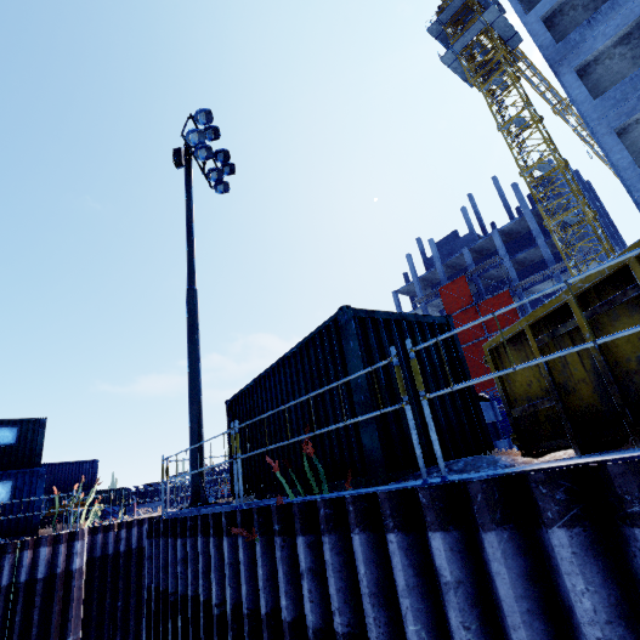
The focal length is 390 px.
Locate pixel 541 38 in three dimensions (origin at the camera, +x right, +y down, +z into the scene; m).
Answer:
(11.14, -14.20, 19.25)

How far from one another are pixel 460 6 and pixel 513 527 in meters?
47.6

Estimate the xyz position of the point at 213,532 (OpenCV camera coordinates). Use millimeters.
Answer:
(-1745, 3465, 6449)

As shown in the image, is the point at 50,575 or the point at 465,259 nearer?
the point at 50,575

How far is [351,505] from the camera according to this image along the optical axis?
13.5ft

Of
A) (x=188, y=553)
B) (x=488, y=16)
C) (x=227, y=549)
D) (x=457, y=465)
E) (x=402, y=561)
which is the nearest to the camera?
(x=402, y=561)

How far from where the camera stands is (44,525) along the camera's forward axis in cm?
2040

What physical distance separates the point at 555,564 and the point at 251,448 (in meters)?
7.11

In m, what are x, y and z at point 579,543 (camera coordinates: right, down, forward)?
(1.68, 1.44, 2.58)

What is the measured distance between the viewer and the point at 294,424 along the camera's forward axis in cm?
724

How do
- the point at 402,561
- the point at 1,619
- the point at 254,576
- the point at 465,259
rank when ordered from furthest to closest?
the point at 465,259 → the point at 1,619 → the point at 254,576 → the point at 402,561

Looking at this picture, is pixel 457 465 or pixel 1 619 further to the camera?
pixel 1 619

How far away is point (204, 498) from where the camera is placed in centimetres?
878

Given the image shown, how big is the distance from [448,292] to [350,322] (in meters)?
44.1

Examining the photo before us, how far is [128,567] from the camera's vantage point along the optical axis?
18390 mm

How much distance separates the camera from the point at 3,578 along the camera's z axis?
1290cm

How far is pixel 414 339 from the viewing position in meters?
6.68

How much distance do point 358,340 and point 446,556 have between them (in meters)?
3.24

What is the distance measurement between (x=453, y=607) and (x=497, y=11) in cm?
4425

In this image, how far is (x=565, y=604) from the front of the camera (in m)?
2.65

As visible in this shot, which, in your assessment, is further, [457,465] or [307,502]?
[457,465]

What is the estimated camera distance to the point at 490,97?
36.7 m

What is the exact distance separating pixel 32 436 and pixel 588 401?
22.6 metres
